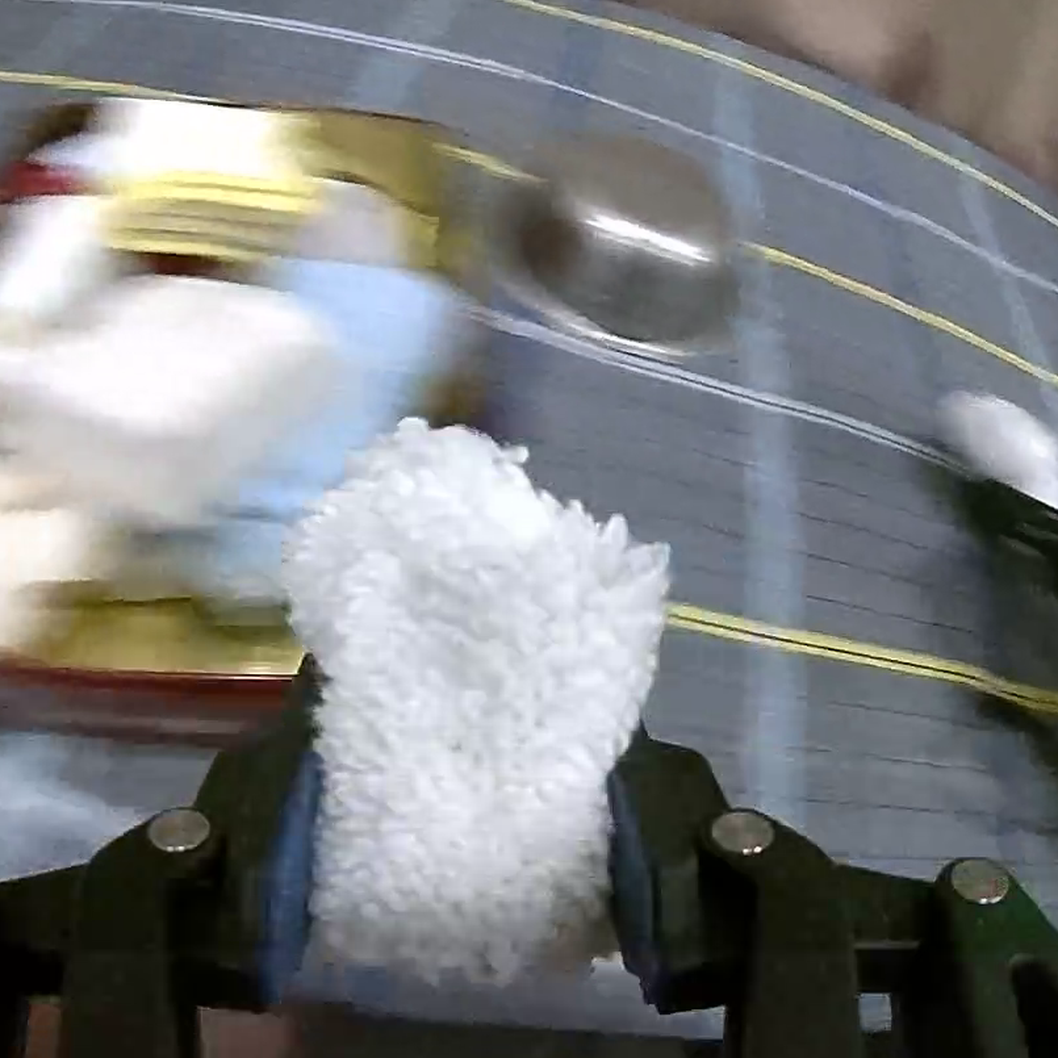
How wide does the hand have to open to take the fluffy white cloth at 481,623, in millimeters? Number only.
39
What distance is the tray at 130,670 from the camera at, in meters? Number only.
0.162
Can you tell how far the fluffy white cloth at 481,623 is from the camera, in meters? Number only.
0.105
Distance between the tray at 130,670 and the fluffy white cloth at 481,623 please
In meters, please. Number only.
0.097
